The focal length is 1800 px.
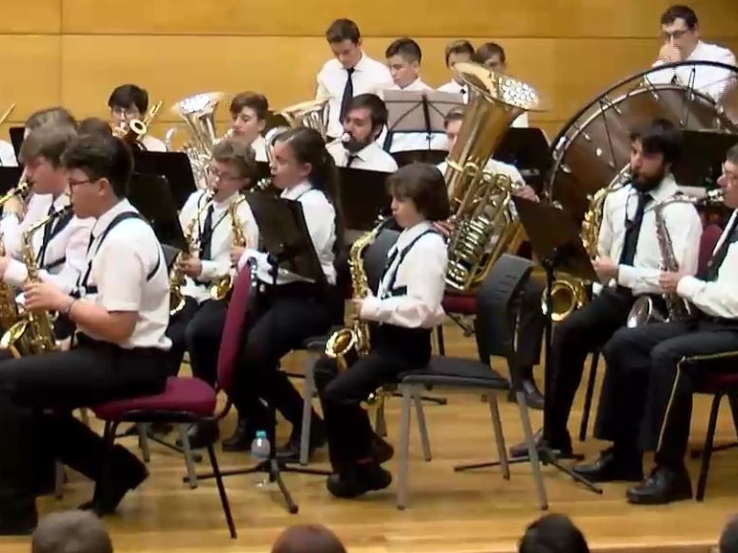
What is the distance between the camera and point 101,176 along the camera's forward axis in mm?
5322

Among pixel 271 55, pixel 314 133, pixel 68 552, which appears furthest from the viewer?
pixel 271 55

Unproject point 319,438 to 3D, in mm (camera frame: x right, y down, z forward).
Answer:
(-186, 599, 6727)

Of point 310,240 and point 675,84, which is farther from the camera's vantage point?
point 675,84

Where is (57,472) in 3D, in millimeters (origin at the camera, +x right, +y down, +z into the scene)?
(-1095, 694, 6326)

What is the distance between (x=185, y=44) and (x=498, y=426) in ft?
15.1

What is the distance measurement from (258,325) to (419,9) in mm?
4758

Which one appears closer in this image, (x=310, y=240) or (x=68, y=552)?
(x=68, y=552)

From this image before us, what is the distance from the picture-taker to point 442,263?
5920 mm

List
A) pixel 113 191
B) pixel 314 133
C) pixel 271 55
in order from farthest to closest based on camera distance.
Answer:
pixel 271 55 > pixel 314 133 > pixel 113 191

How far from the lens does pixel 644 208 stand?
666 cm

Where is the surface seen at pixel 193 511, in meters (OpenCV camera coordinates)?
(-0.57, 0.77, 5.92)

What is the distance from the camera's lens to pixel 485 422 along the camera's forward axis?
7.48m

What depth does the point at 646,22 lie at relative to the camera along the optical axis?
36.9ft

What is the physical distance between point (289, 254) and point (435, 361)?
0.61 m

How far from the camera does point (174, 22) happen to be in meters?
10.3

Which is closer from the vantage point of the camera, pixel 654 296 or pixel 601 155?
pixel 654 296

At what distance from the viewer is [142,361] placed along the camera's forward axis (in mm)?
5417

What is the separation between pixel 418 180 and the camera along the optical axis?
233 inches

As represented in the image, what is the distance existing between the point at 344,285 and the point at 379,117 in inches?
62.7

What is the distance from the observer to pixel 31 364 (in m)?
5.42

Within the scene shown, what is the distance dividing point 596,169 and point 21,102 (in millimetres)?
3291

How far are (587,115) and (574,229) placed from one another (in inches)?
99.3
